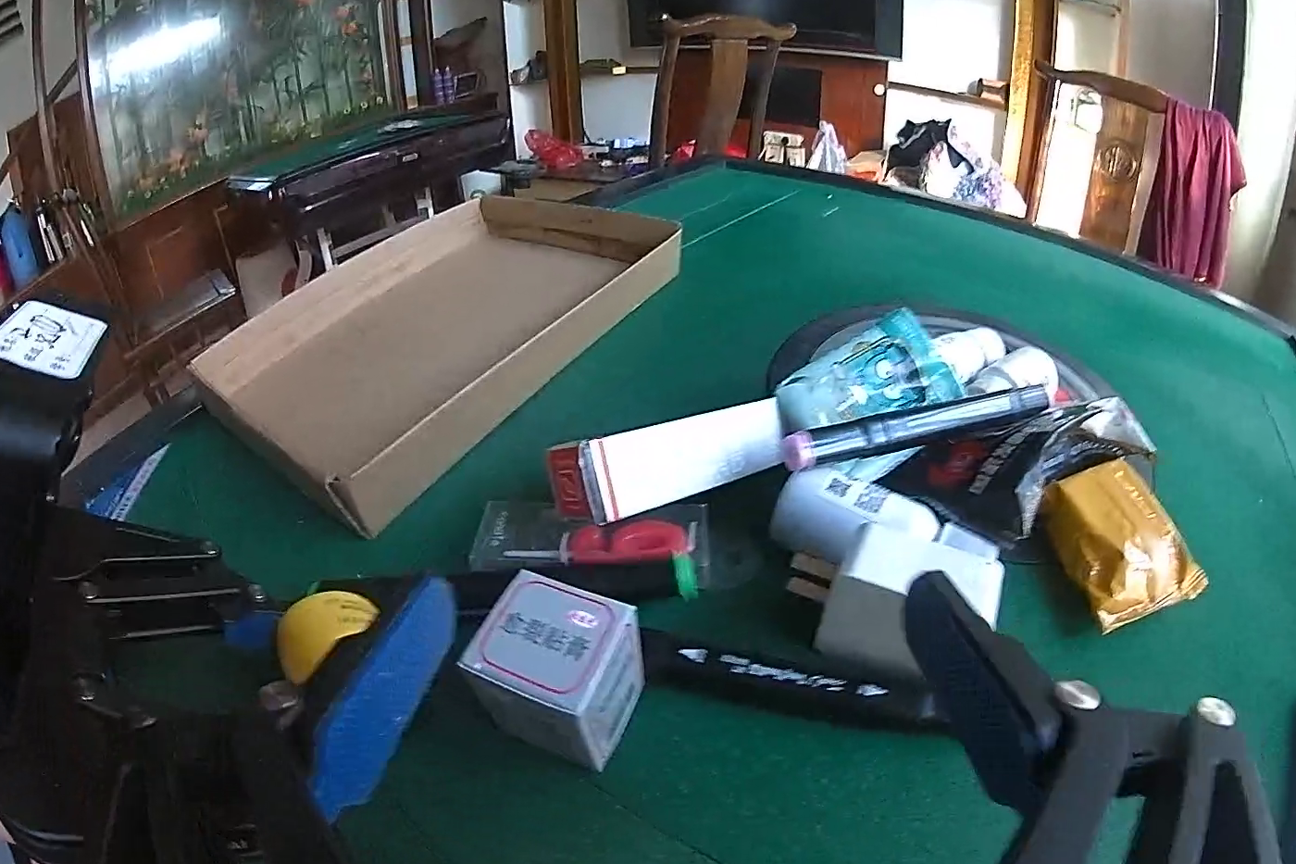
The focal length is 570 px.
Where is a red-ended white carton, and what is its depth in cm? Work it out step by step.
Pixel: (672, 460)
Opposite edges: (672, 420), (692, 497)
Apparent span = sqrt((692 - 672)^2 + (497 - 420)^2) = 80 px
True span: about 2.8 cm
Distance from the camera = focal length * true span / apparent span = 570 * 2.8 / 80 = 19.9 cm
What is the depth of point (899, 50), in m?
1.697
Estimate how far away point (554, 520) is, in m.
0.216
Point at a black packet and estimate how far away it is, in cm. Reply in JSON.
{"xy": [1008, 469], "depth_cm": 18.9}
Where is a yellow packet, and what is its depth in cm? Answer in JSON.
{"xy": [1118, 542], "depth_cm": 17.0}
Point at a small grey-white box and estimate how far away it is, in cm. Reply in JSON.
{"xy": [550, 653], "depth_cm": 13.2}
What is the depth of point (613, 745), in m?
0.150
